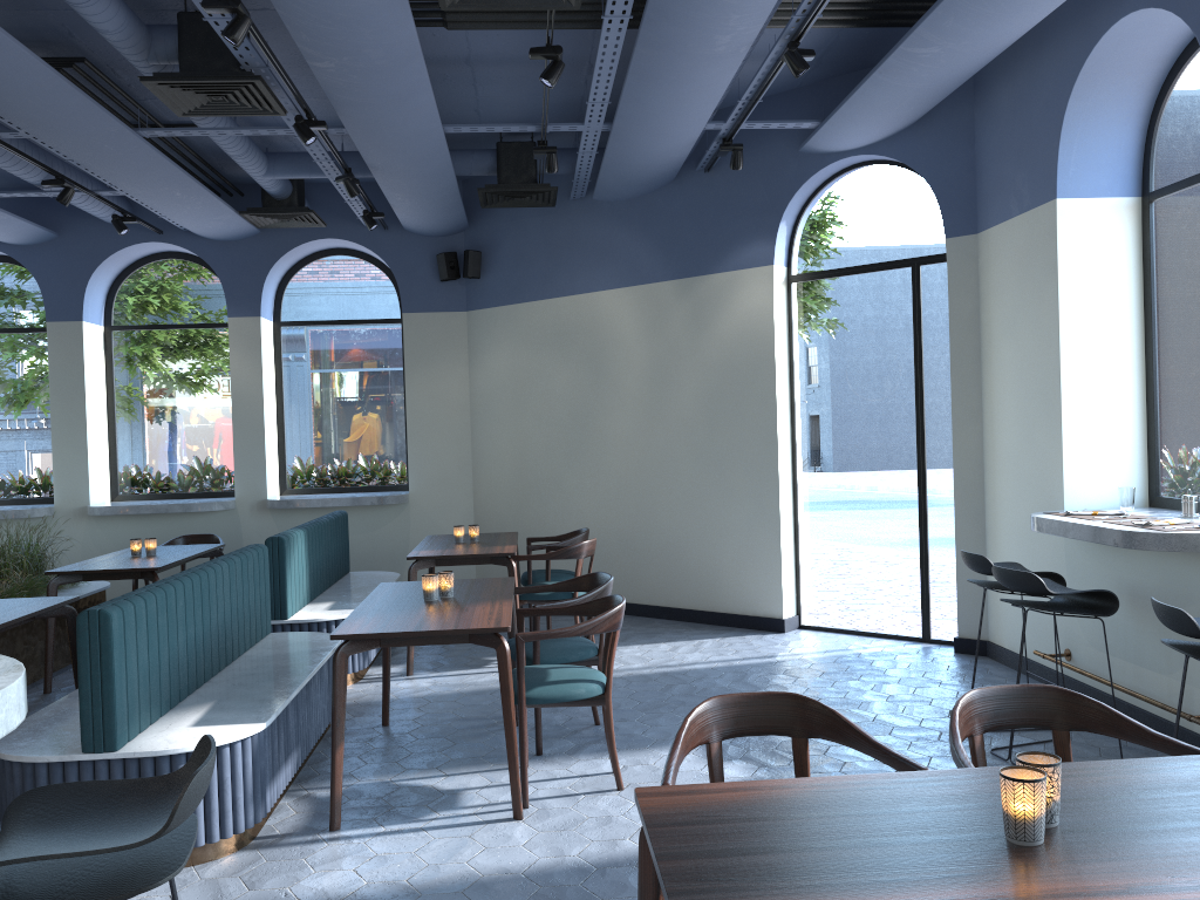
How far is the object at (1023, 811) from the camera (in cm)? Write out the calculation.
Edges: (1022, 767), (1022, 846)
Physical size ≈ 14.1 cm
Size in pixels = 846 - 767 = 79 px
Focal length ≈ 1040 px
Distance = focal length · physical size / size in pixels = 1040 · 14.1 / 79 = 185.6 cm
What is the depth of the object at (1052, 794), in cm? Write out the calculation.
Edges: (1048, 752), (1048, 827)
Physical size ≈ 13.9 cm
Size in pixels = 827 - 752 = 75 px
Distance = focal length · physical size / size in pixels = 1040 · 13.9 / 75 = 192.7 cm
